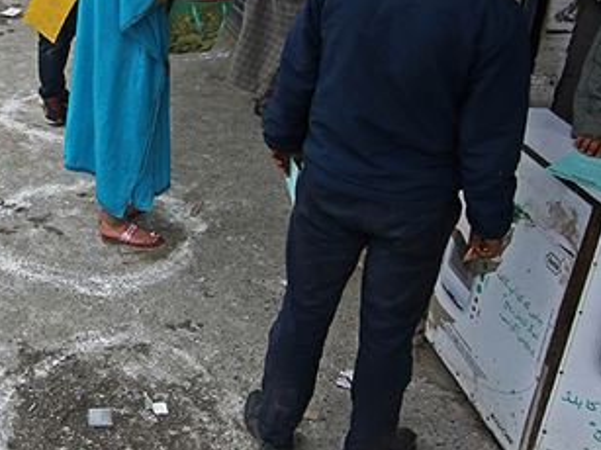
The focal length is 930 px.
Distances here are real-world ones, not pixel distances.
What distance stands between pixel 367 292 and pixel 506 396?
0.74m

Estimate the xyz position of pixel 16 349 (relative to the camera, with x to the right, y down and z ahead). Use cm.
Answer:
(-107, 48, 345)

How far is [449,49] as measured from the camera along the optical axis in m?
2.32

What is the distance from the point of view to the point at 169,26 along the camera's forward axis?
152 inches

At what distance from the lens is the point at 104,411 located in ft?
10.5

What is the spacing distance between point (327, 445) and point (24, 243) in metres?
1.73

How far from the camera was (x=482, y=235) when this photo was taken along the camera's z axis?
2.61m

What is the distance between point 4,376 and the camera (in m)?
3.30

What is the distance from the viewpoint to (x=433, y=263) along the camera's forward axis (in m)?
2.69

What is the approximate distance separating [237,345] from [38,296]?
0.85m

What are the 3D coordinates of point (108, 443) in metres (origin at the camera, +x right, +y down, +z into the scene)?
(-0.64, 0.72, 3.08)

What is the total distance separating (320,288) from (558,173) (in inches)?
30.5

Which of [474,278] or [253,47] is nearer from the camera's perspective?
[474,278]

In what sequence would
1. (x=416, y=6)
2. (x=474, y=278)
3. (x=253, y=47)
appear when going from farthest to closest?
(x=253, y=47) → (x=474, y=278) → (x=416, y=6)

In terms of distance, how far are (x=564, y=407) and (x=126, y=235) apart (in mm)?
1996

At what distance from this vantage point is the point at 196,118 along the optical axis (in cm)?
564

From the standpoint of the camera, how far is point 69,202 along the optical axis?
4.54 m

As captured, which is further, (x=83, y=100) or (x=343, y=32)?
(x=83, y=100)

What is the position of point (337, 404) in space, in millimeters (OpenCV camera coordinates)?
(113, 624, 3431)

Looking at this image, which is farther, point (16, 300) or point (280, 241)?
point (280, 241)

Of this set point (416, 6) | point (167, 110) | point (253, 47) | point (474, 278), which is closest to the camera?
point (416, 6)

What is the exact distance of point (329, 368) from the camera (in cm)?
363

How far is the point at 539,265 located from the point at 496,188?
61 cm
